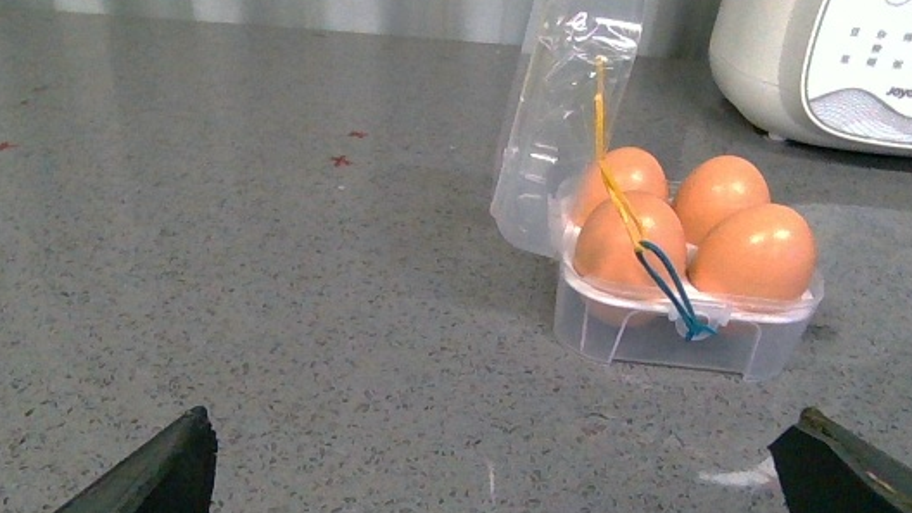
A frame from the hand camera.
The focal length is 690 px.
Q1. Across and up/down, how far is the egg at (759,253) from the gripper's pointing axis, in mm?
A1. You'd move 109 mm right and 44 mm down.

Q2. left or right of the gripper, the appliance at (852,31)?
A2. Right for the appliance at (852,31).

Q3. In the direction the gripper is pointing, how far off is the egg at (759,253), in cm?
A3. 14.4 cm ahead.

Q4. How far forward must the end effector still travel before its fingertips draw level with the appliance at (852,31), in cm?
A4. About 36.3 cm.

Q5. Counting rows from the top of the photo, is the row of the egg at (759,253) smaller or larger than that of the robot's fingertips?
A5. The row number is smaller for the egg at (759,253).

